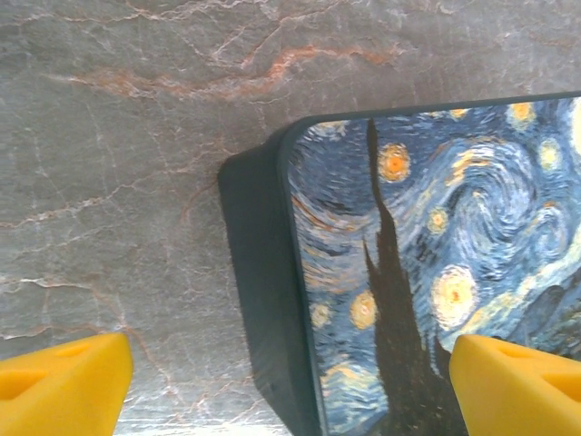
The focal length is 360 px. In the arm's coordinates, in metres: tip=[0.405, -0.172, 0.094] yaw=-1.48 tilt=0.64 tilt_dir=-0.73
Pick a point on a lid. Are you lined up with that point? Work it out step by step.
Lid: at (427, 263)
Going straight down, the gripper lands at: (209, 289)
Offset right in the image ~ 0.056 m
Offset up in the image ~ 0.018 m
Image right, in the arm's axes = (cos(yaw), sin(yaw)) = (cos(-1.48), sin(-1.48)) = (0.091, -0.996)
Image up, in the arm's axes = (-sin(yaw), cos(yaw)) = (0.996, 0.091)
Move = offset right * image right + offset up * image up = 0.056 * (0.091, -0.996) + 0.018 * (0.996, 0.091) = (0.023, -0.054) m
Target = tip + move = (0.405, -0.172) + (0.023, -0.054) = (0.428, -0.226) m
Length of the move = sqrt(0.023**2 + (-0.054)**2) = 0.059 m
Lined up (within 0.02 m)? 0.059 >= 0.02, so no
